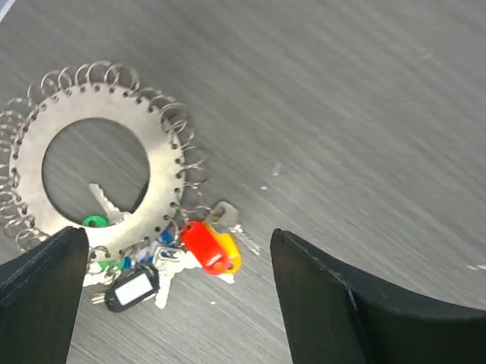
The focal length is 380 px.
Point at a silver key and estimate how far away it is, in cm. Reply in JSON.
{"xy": [115, 215], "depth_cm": 30.5}
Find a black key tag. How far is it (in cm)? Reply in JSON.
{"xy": [130, 288], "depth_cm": 30.6}
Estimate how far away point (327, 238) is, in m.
0.306
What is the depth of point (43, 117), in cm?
30.0
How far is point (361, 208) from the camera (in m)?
0.304
